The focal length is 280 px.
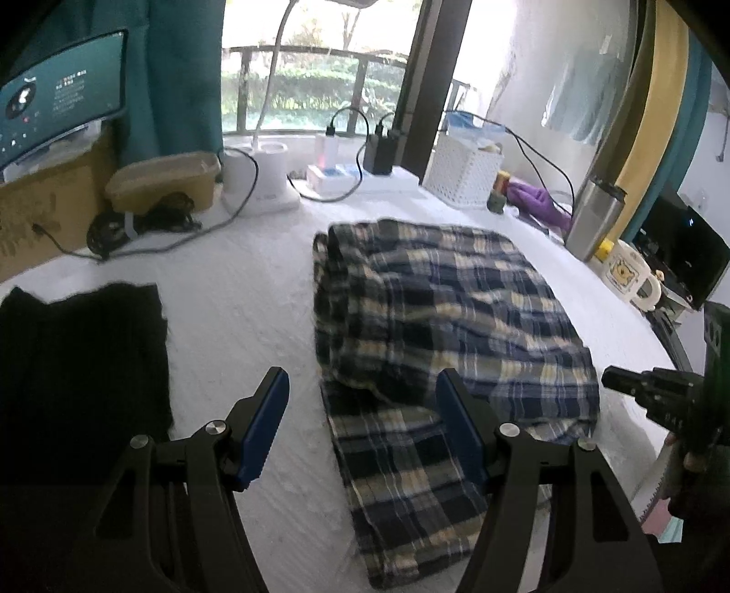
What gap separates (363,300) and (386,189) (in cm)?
33.7

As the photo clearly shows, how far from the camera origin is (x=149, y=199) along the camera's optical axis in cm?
24.7

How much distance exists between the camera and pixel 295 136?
162.7 cm

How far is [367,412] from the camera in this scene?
6.50 inches

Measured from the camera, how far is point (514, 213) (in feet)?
1.613

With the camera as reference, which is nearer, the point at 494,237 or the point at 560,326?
the point at 560,326

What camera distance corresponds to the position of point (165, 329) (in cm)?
18.1

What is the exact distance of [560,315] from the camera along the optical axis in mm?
234

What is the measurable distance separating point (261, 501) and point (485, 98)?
2469mm

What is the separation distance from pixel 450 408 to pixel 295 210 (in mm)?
325

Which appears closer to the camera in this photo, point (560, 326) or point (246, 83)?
point (560, 326)

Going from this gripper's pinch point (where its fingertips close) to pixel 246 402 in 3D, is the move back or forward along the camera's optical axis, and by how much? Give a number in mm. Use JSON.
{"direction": "back", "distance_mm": 43}

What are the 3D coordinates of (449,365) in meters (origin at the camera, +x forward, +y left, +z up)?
(0.159, -0.051, -0.038)

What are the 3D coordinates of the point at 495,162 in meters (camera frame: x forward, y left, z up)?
(0.410, -0.232, 0.246)

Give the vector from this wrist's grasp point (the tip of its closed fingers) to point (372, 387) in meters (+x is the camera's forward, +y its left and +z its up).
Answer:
(0.030, -0.006, -0.015)

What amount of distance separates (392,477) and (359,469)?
0.063ft

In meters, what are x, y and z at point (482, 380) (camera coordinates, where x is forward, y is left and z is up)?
(0.160, -0.075, -0.049)

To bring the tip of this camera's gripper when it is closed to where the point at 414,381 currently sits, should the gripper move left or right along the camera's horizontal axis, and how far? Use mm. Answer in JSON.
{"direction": "right", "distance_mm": 30}

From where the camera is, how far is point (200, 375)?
0.167 meters

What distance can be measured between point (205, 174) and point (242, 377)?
260 mm

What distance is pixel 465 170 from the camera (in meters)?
0.408

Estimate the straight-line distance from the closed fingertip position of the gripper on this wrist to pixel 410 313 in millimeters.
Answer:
55

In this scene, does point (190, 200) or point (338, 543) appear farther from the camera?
point (190, 200)

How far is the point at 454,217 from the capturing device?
42.3 centimetres

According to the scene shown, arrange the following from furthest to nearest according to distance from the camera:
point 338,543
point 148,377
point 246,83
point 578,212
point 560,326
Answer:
1. point 246,83
2. point 578,212
3. point 560,326
4. point 148,377
5. point 338,543

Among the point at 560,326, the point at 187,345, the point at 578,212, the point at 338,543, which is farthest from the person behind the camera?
the point at 578,212

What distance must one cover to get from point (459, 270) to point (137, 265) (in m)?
0.316
